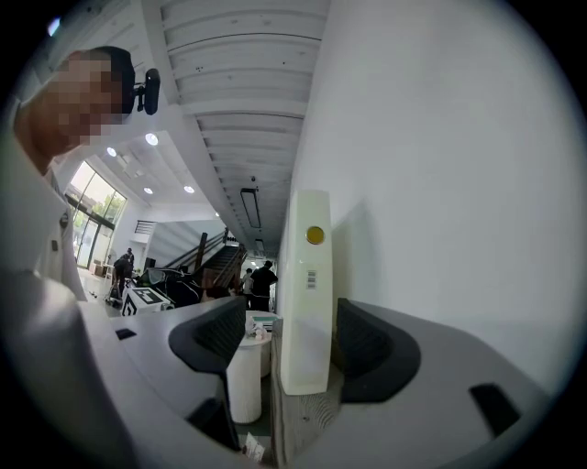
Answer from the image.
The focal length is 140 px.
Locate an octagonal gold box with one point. I can't find the octagonal gold box in this picture.
i need the depth for the box near <307, 293>
(Unit: cm) 17.6 cm.
